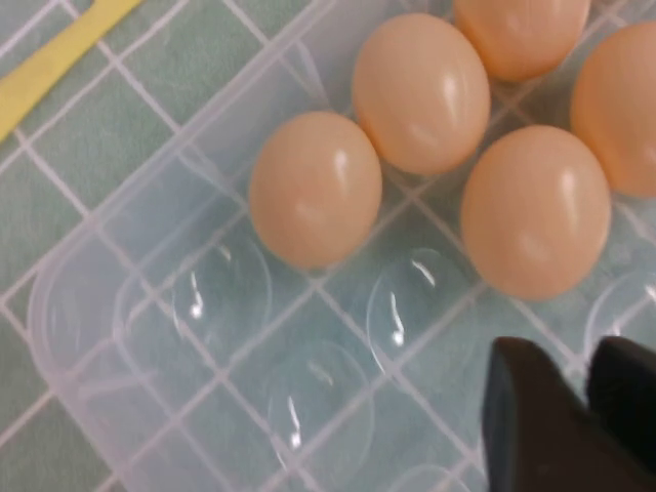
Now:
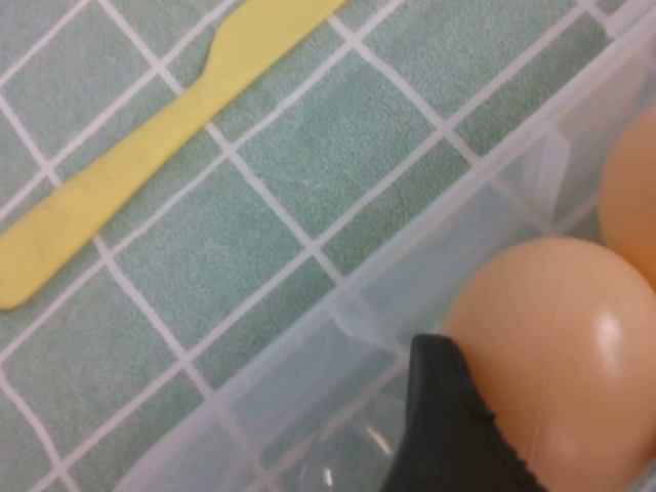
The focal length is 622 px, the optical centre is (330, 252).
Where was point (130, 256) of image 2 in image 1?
[44, 143]
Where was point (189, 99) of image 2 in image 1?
[82, 23]
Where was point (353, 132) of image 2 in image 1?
[207, 47]
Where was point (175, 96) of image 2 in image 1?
[73, 20]
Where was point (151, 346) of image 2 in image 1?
[63, 209]
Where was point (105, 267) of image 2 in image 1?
[24, 151]
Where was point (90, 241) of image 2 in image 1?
[12, 133]
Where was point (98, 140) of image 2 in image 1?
[14, 55]
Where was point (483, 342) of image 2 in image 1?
[268, 173]
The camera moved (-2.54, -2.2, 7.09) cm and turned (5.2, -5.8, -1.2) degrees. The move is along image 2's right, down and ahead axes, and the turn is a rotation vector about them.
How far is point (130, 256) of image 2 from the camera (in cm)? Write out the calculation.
Same point in image 1: (44, 143)
Lens distortion: small
With the camera's turn undone = (44, 143) rotated by (-5.2, 5.8, 1.2) degrees = (122, 199)
Parallax in y = 199 - 256 = -57 px
Pixels from centre = 199 - 252 = -53 px
Depth = (focal length * move down - pixels from centre * move ahead) / parallax = (622 * (-2.2) - (-53) * 7.09) / (-57) = (-1368.4 - (-375.77)) / (-57) = -992.63 / (-57) = 17.4 cm
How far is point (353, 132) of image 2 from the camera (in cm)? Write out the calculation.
Same point in image 1: (207, 47)
Lens distortion: small
With the camera's turn undone = (207, 47) rotated by (-5.2, 5.8, 1.2) degrees = (277, 109)
Parallax in x = 277 - 353 = -76 px
Pixels from centre = 277 - 330 = -53 px
Depth = (focal length * move right - pixels from centre * move ahead) / parallax = (622 * (-2.54) - (-53) * 7.09) / (-76) = (-1579.88 - (-375.77)) / (-76) = -1204.11 / (-76) = 15.8 cm
